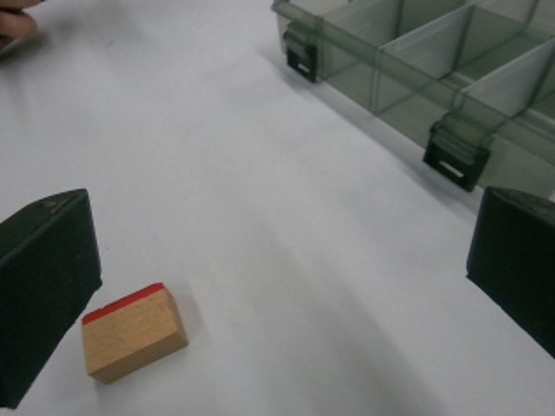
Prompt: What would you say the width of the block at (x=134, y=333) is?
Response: The block at (x=134, y=333): about 3.7 centimeters.

